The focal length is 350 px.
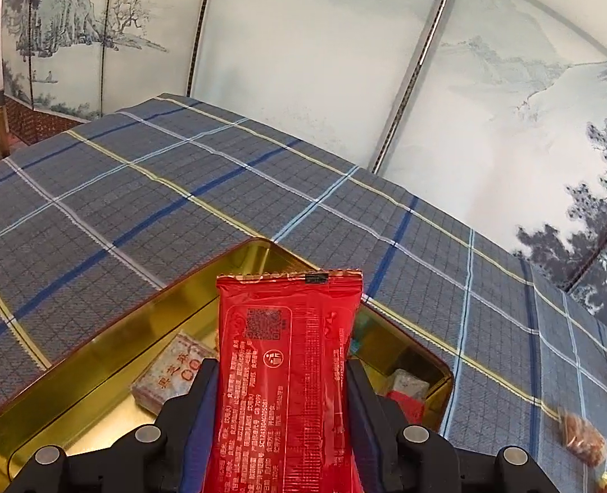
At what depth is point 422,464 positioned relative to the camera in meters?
0.06

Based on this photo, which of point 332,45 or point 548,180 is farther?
point 332,45

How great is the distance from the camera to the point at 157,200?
0.33 meters

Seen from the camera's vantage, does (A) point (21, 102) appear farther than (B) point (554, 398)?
Yes

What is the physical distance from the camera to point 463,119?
1.854 ft

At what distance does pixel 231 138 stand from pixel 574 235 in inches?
26.34

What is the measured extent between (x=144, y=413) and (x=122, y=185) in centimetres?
25.6

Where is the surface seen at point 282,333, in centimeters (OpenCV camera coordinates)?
(-0.7, 3.1, 12.2)

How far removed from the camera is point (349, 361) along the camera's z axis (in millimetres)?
110

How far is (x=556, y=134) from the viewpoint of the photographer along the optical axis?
1.592 ft

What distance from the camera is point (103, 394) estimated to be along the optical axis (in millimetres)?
172

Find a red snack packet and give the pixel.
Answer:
(284, 391)

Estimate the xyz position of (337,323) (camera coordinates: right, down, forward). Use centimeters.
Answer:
(1.3, 2.9, 12.7)

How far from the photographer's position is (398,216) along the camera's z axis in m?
0.46

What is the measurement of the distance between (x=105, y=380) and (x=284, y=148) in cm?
42.4

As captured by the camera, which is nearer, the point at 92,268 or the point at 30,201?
the point at 92,268

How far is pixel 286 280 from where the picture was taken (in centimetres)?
14.3

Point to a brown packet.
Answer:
[583,437]

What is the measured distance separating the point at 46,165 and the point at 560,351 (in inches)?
27.30
